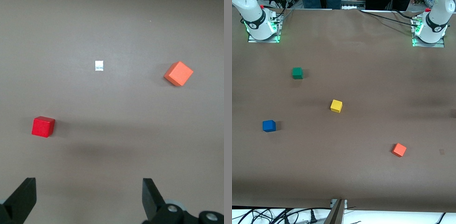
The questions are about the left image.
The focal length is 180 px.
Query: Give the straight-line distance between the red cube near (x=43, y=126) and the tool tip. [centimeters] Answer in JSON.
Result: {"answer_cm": 39.7}
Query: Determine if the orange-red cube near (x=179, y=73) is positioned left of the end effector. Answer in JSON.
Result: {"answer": false}
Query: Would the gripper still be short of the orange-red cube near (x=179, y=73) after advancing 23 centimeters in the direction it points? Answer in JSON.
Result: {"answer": true}
